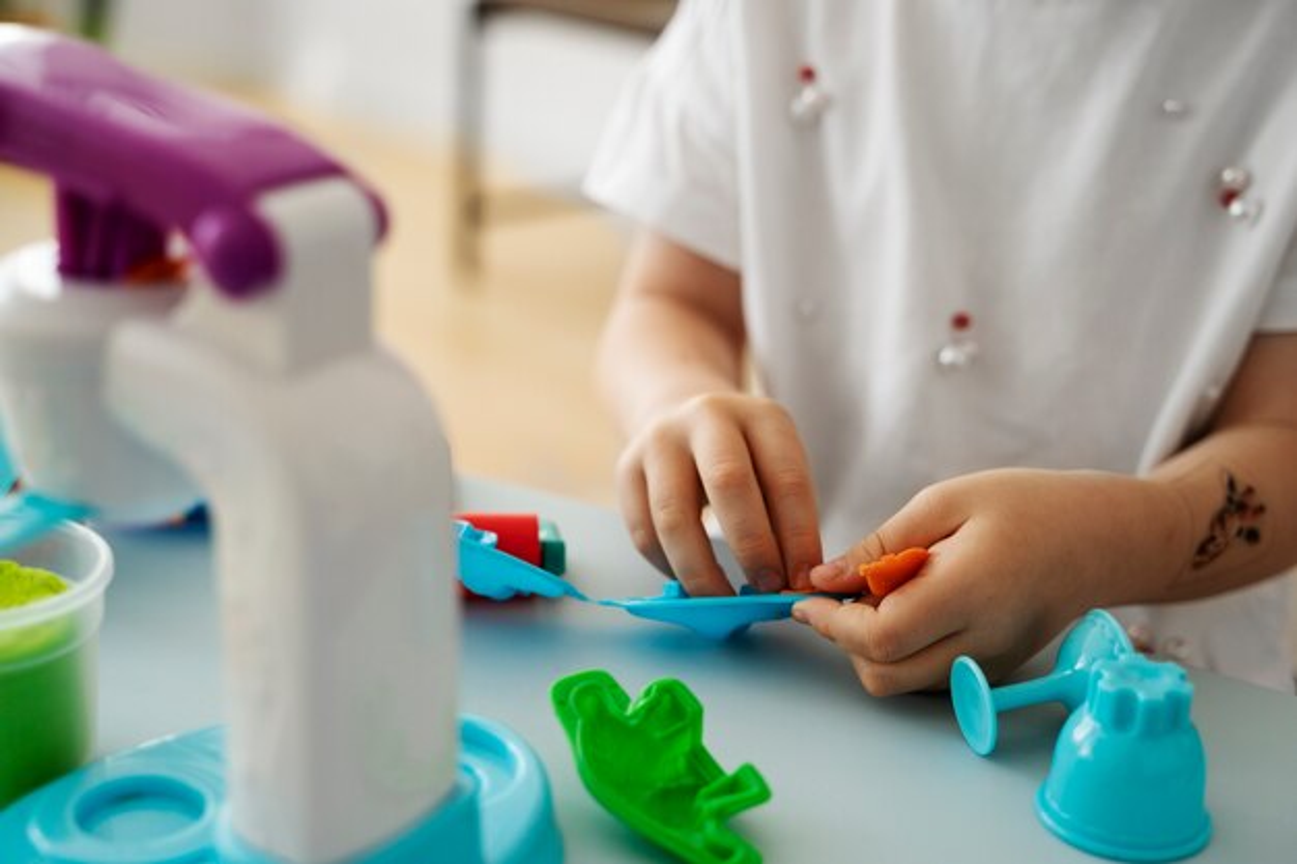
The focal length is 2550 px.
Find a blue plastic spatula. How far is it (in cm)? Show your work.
Location: (659, 608)
Edge pixels: (460, 562), (829, 595)
Apparent span = √((829 - 460)² + (595 - 562)²) = 370 px
Physical span ≈ 12.5 cm
Distance = focal length × physical span / apparent span = 2550 × 12.5 / 370 = 86.1 cm
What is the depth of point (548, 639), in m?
0.859
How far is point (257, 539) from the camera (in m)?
0.638
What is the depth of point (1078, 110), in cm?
105.4
